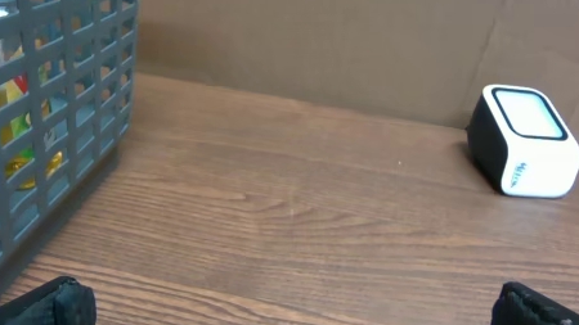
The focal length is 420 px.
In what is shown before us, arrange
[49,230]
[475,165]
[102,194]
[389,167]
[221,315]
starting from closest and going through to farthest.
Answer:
[221,315] < [49,230] < [102,194] < [389,167] < [475,165]

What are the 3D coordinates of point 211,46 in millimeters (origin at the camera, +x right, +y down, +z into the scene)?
(-117, -174, 625)

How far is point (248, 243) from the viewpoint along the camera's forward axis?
352 millimetres

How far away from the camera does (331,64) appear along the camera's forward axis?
0.606 meters

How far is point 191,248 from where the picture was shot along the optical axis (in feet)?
1.112

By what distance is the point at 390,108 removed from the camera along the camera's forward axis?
0.623 metres

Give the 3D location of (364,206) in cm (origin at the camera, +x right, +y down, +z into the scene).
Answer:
(7.5, 4.3, 41.8)

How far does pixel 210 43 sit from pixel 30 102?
1.356ft

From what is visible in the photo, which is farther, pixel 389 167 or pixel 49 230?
pixel 389 167

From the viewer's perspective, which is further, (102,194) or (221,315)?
(102,194)

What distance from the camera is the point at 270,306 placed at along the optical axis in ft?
0.988

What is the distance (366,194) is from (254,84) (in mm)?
290

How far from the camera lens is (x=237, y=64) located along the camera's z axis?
2.070 ft

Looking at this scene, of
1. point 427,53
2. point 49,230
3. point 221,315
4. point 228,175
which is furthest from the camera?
point 427,53

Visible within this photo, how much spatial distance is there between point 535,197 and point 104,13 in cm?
47.6

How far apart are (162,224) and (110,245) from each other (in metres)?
0.046

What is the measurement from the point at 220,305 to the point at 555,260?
1.004 ft

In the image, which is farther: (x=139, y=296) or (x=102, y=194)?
(x=102, y=194)

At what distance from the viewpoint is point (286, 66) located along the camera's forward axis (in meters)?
0.619

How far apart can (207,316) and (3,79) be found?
0.190 metres

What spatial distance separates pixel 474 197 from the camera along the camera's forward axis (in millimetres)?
458

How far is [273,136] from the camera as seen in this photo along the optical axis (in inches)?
20.45

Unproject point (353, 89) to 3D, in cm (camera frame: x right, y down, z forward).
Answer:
(9.4, -10.9, 61.8)
